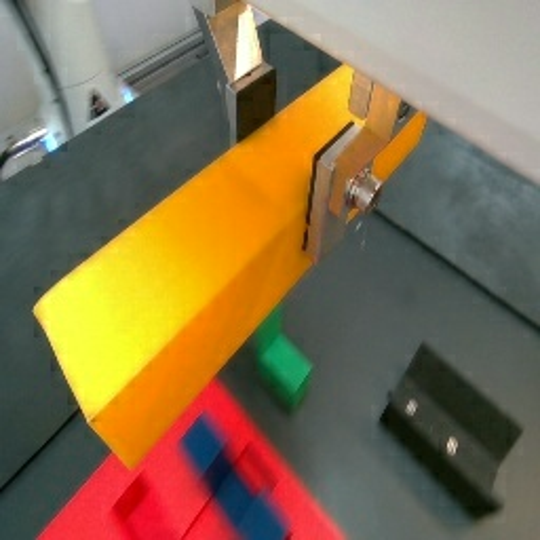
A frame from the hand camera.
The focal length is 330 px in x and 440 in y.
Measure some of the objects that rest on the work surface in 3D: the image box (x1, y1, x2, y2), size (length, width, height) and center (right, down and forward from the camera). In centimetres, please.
1. green block: [257, 335, 312, 411]; [5.5, 3.8, 4.6]; [1.9, 9.8, 39.9] cm
2. black metal bracket: [380, 344, 521, 517]; [11.9, 9.0, 4.8]; [20.0, 13.1, 37.1] cm

